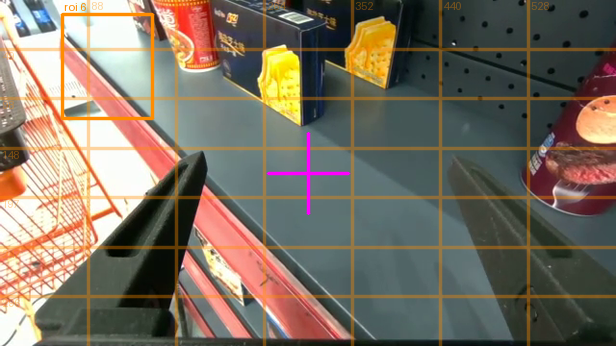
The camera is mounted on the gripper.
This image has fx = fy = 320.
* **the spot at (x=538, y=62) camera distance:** 31.1 cm
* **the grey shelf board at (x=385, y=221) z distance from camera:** 25.8 cm
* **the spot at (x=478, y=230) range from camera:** 10.3 cm
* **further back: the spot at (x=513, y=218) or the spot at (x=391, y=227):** The spot at (x=391, y=227)
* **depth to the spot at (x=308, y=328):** 22.4 cm
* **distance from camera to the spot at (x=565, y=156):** 25.1 cm
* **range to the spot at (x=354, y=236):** 24.8 cm
